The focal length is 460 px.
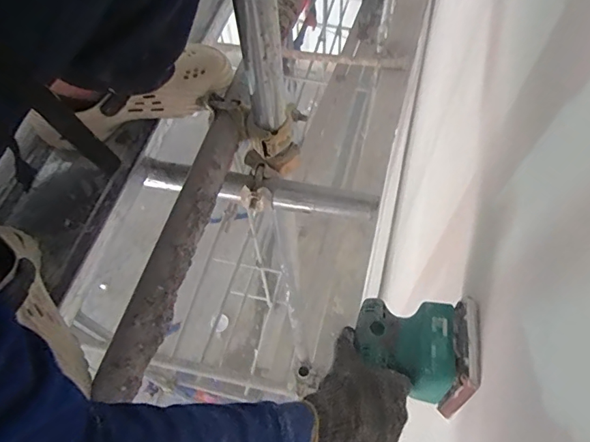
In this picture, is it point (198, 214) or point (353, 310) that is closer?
point (198, 214)

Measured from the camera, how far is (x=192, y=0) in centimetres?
54.3

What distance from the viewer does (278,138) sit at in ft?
2.069

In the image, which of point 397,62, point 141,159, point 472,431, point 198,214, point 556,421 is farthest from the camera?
point 397,62

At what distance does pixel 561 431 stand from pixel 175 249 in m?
0.426

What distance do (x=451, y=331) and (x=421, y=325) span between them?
3.2 cm

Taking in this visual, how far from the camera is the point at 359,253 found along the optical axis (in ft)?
7.012

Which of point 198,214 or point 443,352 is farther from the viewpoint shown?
point 198,214

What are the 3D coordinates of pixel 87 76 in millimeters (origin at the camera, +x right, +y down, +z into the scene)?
(-260, -182, 578)

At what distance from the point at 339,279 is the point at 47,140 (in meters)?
1.552

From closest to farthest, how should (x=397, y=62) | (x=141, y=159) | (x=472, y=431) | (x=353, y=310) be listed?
(x=472, y=431) → (x=141, y=159) → (x=353, y=310) → (x=397, y=62)

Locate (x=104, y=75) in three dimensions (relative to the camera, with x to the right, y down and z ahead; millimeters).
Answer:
(-240, -185, 581)

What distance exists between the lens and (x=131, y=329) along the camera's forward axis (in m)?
0.517

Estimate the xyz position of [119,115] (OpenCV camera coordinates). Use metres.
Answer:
(-0.234, -0.142, 0.617)

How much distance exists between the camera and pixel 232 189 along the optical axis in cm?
67.2

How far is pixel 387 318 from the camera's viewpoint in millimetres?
524

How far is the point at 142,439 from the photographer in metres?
0.325

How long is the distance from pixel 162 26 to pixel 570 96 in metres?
0.462

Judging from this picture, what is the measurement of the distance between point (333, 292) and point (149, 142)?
1.416 m

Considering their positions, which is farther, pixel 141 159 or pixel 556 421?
pixel 141 159

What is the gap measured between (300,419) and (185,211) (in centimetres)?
28.7

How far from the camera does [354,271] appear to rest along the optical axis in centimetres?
208.9

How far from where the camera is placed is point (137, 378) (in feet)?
1.659
